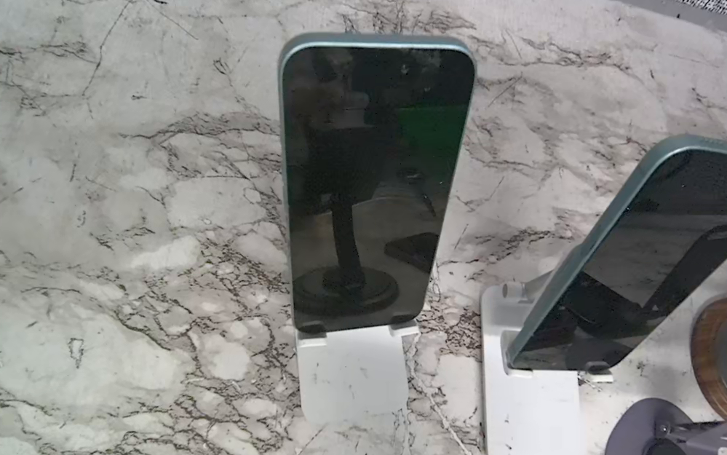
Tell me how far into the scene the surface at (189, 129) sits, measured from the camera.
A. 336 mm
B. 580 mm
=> A.
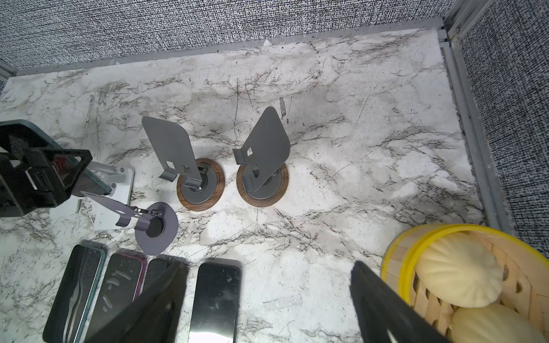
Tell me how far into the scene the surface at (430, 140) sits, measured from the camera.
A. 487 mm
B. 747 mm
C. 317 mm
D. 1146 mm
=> C.
